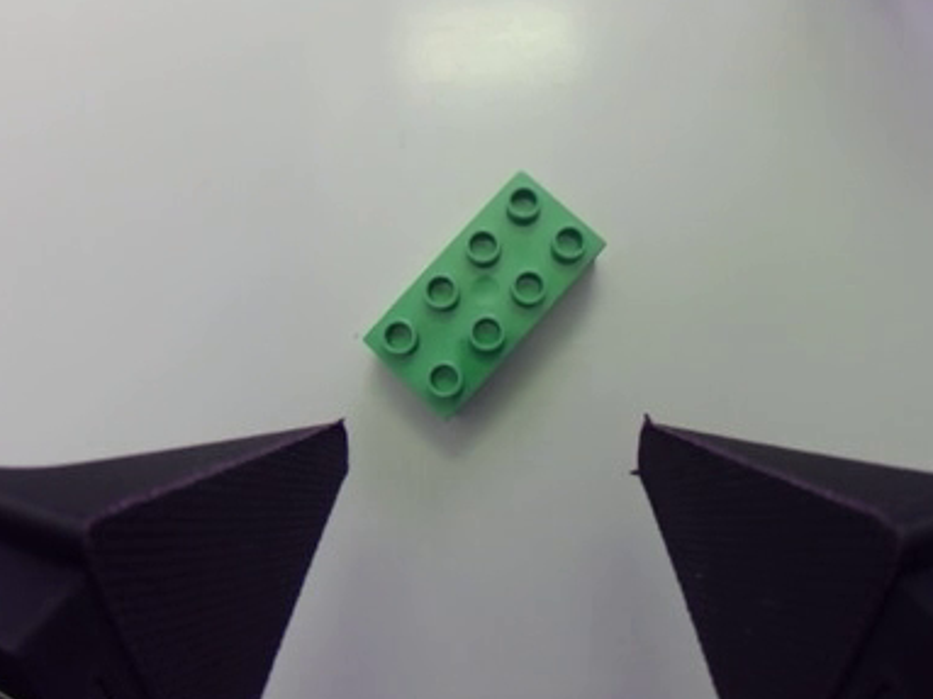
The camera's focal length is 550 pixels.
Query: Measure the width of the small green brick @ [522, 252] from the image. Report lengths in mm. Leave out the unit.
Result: 31
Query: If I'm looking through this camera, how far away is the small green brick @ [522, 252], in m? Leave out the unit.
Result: 0.145
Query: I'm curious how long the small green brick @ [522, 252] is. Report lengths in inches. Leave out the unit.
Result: 2.4
